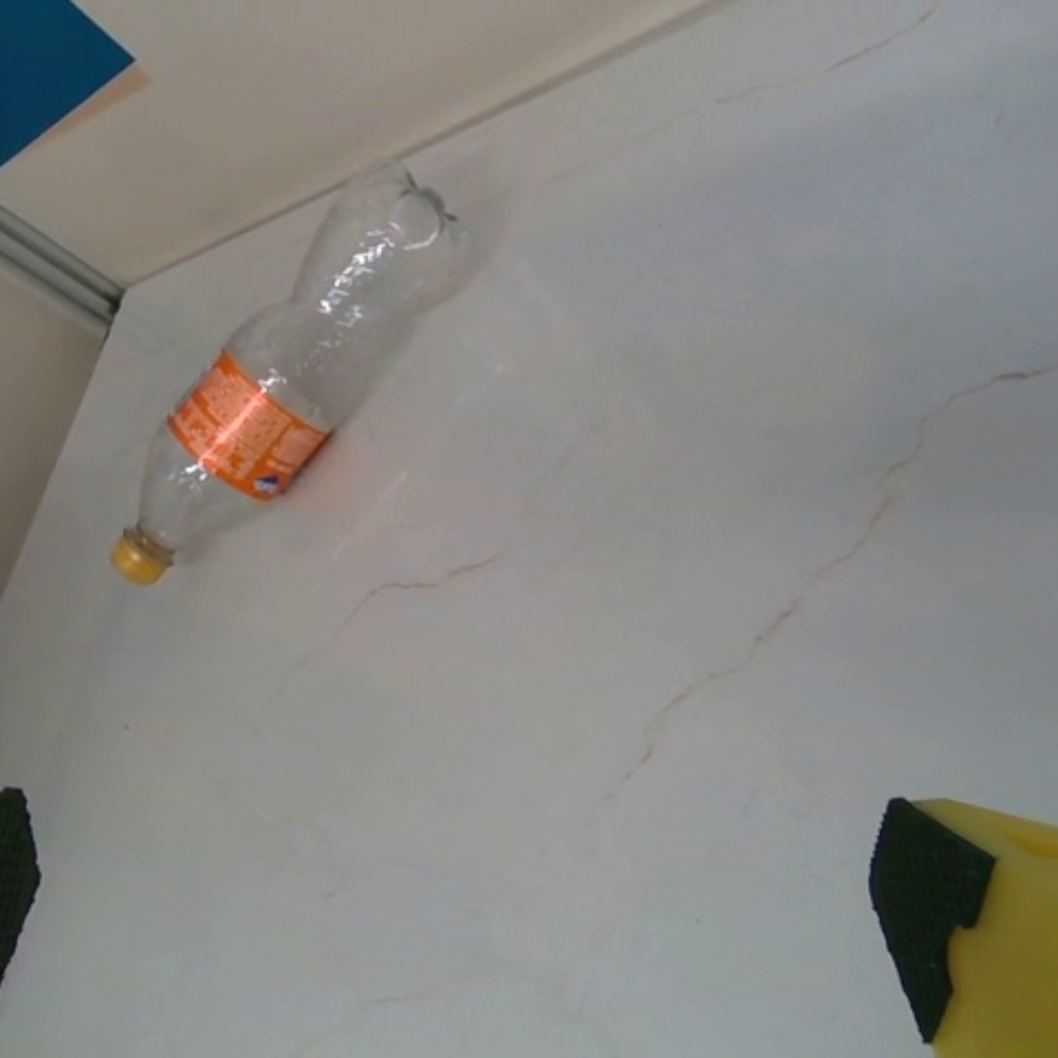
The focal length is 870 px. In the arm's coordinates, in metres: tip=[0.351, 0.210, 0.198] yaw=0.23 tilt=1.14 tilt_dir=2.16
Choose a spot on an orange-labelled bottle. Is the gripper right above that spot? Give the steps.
Orange-labelled bottle: pixel (263, 426)
Spot straight below the gripper: (891, 965)
Offset right in the image ≈ -0.217 m
Offset up in the image ≈ 0.245 m
Image right, in the arm's axes = (cos(yaw), sin(yaw)) = (cos(0.23), sin(0.23)) = (0.974, 0.228)
Image up, in the arm's axes = (-sin(yaw), cos(yaw)) = (-0.228, 0.974)
Move = offset right * image right + offset up * image up = -0.217 * (0.974, 0.228) + 0.245 * (-0.228, 0.974) = (-0.267, 0.189) m
Target = tip + move = (0.351, 0.210) + (-0.267, 0.189) = (0.084, 0.399) m
Length of the move = sqrt((-0.267)^2 + 0.189^2) = 0.327 m
Lined up (within 0.02 m)? 0.327 >= 0.02, so no
